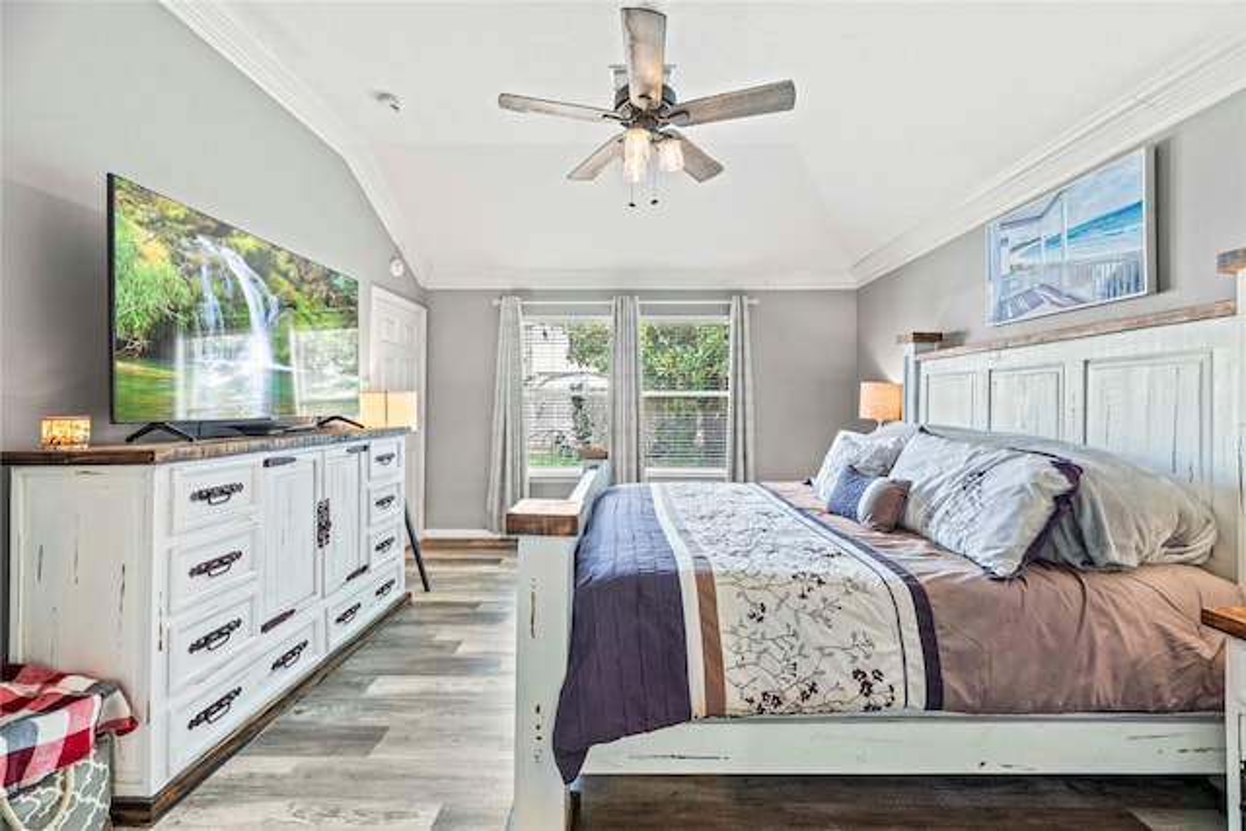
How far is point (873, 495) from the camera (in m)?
2.295
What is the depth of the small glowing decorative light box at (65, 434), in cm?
171.3
